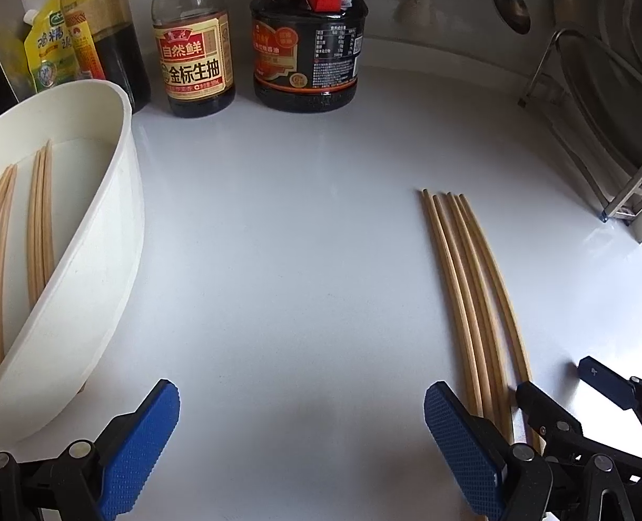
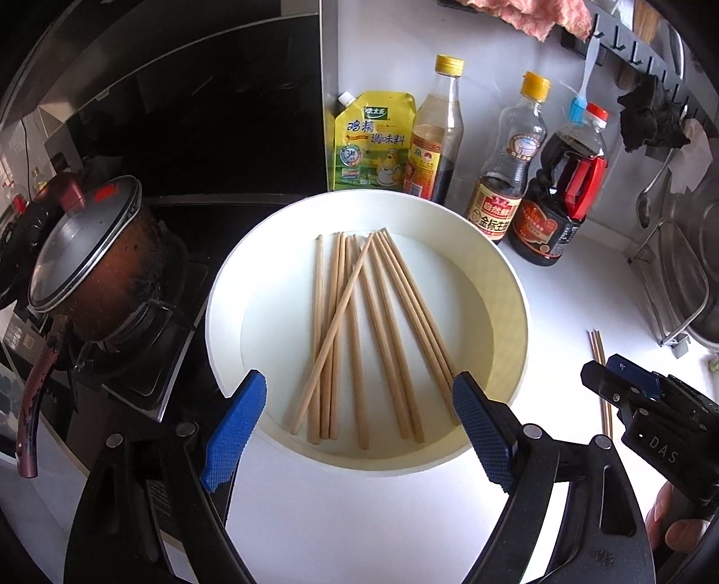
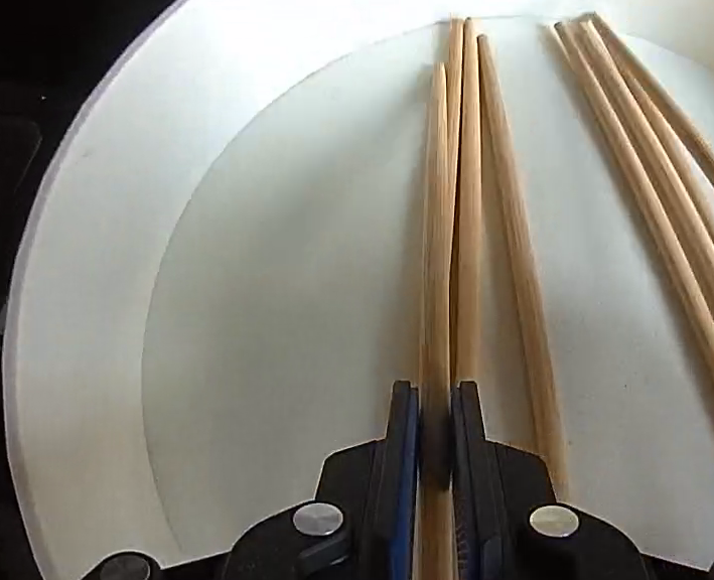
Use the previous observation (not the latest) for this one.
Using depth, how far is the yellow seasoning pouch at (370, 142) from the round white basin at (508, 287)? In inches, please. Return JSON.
{"answer_in": 11.6}

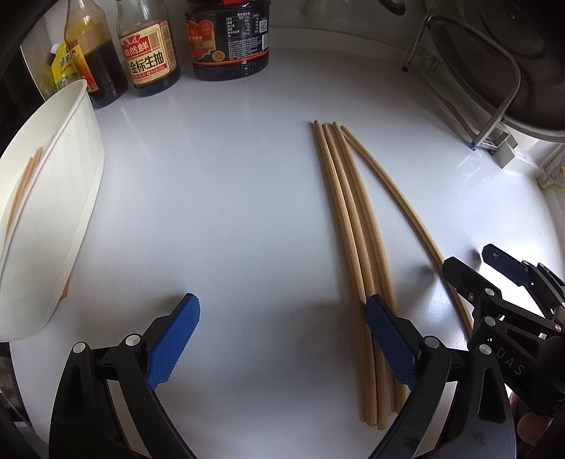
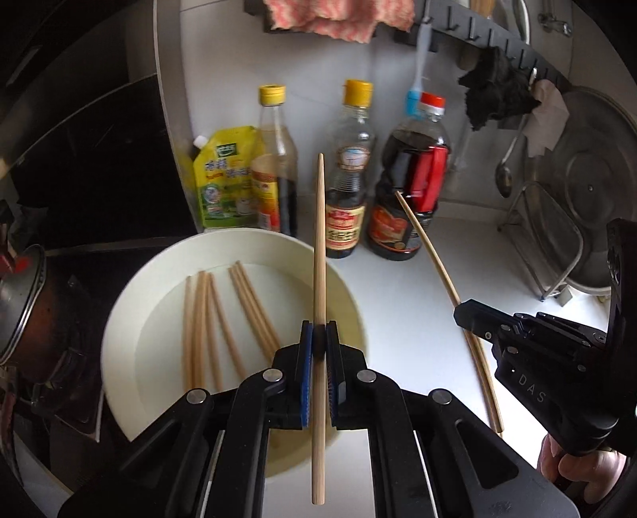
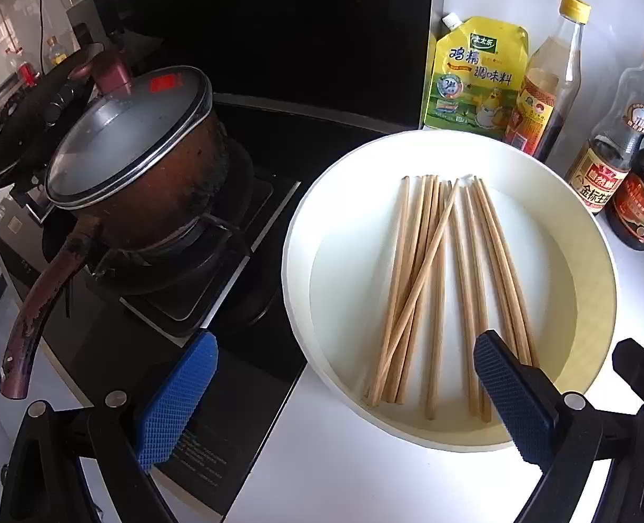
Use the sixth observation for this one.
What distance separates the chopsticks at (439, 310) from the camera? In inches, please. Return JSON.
{"answer_in": 10.2}

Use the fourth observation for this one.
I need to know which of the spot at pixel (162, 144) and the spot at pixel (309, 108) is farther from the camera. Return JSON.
{"answer": "spot at pixel (309, 108)"}

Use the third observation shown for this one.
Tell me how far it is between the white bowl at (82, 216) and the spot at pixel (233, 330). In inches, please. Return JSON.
{"answer_in": 2.2}

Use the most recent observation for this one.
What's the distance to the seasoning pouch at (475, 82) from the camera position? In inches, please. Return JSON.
{"answer_in": 13.6}

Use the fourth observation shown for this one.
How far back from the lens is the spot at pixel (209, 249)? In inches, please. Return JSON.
{"answer_in": 5.1}

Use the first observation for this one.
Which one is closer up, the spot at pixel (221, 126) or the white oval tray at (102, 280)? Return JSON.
{"answer": "white oval tray at (102, 280)"}

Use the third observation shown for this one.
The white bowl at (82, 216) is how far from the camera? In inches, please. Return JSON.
{"answer_in": 5.9}

